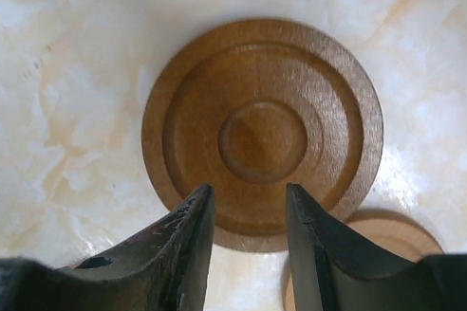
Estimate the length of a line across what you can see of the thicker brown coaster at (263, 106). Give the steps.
Actual size ≈ 11.0 cm
Edge pixels: (154, 185), (369, 80)
Apparent size = √((369 − 154)² + (185 − 80)²) = 239 px
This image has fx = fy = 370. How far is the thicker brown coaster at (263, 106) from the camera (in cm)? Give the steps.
Distance = focal length × actual size / apparent size = 370 × 11.0 / 239 = 17.0 cm
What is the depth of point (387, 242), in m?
0.19
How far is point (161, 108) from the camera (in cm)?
16.4
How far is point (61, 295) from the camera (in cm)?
3.7
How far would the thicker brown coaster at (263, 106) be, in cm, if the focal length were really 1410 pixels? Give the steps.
Distance = focal length × actual size / apparent size = 1410 × 11.0 / 239 = 64.9 cm
